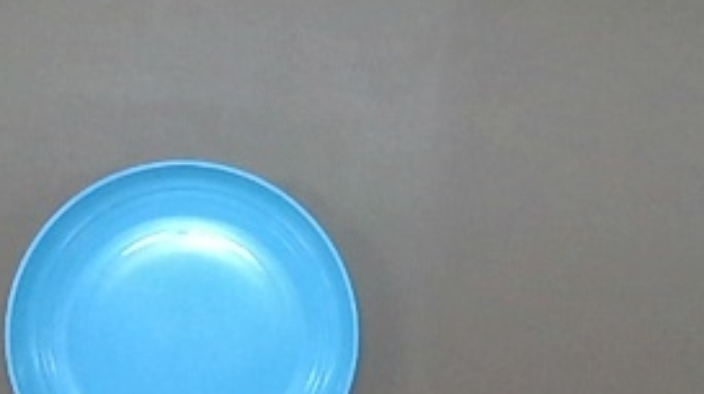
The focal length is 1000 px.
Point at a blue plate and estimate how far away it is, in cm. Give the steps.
Position in the image: (181, 310)
Edges: (6, 336), (357, 336)
Size in pixels = 357 - 6 = 351 px
Real size ≈ 19.8 cm
Distance from the camera = focal length * real size / size in pixels = 1000 * 19.8 / 351 = 56.4 cm
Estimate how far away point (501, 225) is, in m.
0.595
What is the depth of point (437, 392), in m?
0.595
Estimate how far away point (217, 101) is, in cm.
58.4
